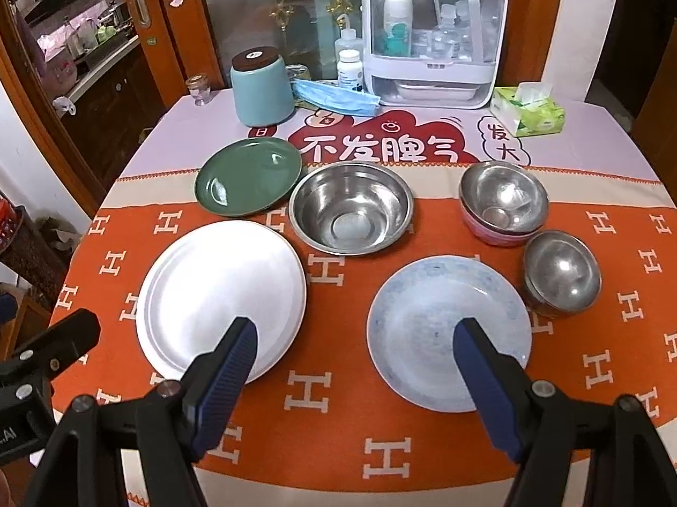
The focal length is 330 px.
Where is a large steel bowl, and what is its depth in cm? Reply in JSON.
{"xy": [351, 207], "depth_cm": 45.7}
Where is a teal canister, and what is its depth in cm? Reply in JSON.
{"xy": [263, 86], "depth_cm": 52.7}
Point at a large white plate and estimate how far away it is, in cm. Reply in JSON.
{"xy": [221, 299], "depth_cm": 38.2}
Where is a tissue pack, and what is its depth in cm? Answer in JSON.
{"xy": [528, 110], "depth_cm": 52.2}
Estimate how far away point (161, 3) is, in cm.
54.7
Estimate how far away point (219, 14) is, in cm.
58.8
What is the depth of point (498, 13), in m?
0.444
